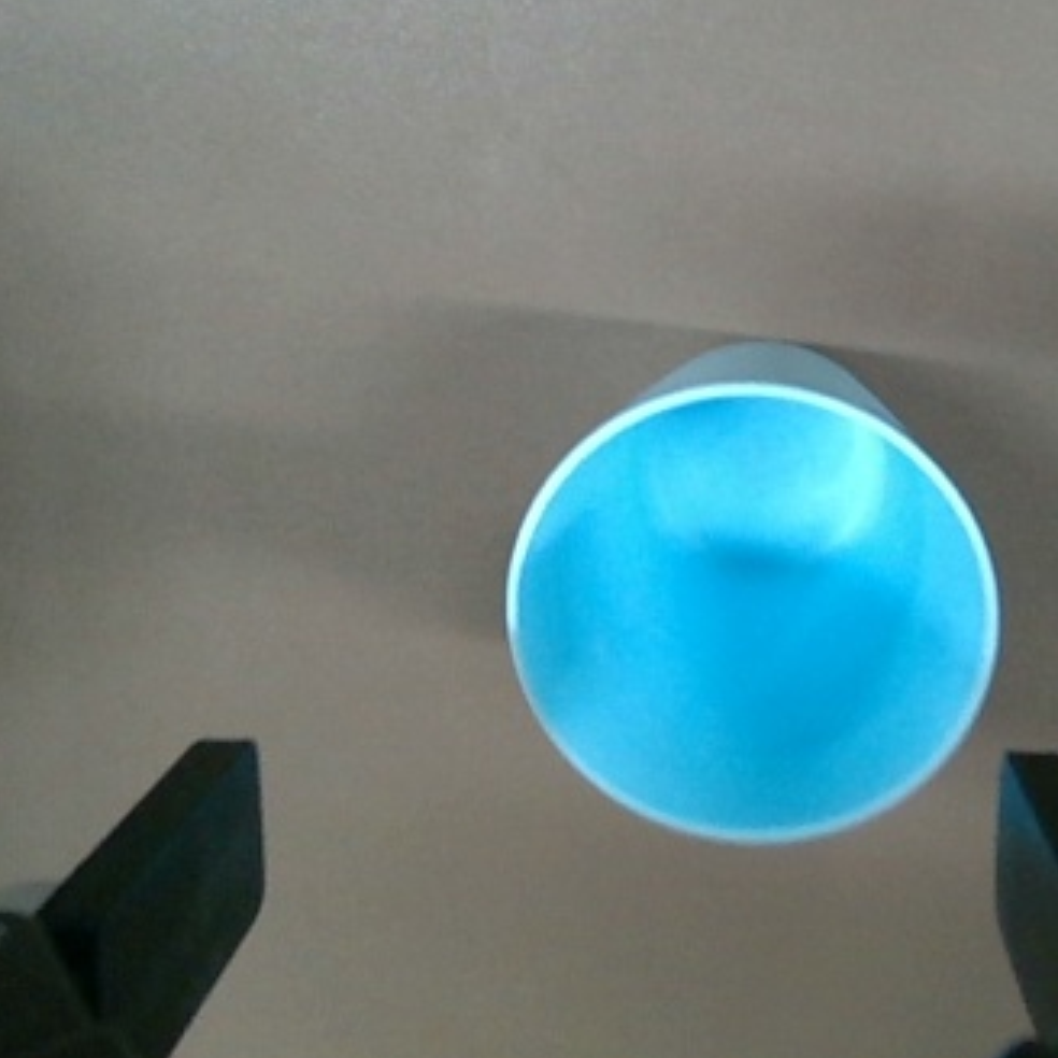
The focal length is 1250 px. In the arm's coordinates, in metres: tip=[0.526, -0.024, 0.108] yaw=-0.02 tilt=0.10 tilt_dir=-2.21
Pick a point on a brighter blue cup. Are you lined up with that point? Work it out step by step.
Brighter blue cup: at (753, 614)
Going straight down, the gripper lands at: (695, 534)
Offset right in the picture ≈ 0.013 m
Offset up in the picture ≈ -0.015 m
Picture right, in the arm's axes = (cos(yaw), sin(yaw)) = (cos(-0.02), sin(-0.02)) = (1.000, -0.020)
Picture up, in the arm's axes = (-sin(yaw), cos(yaw)) = (0.020, 1.000)
Move = offset right × picture right + offset up × picture up = 0.013 × (1.000, -0.020) + (-0.015) × (0.020, 1.000) = (0.013, -0.015) m
Target = tip + move = (0.526, -0.024) + (0.013, -0.015) = (0.539, -0.039) m
Distance to move = √(0.013² + (-0.015)²) = 0.01985 m
Lined up (within 0.02 m)? 0.01985 < 0.02, so yes
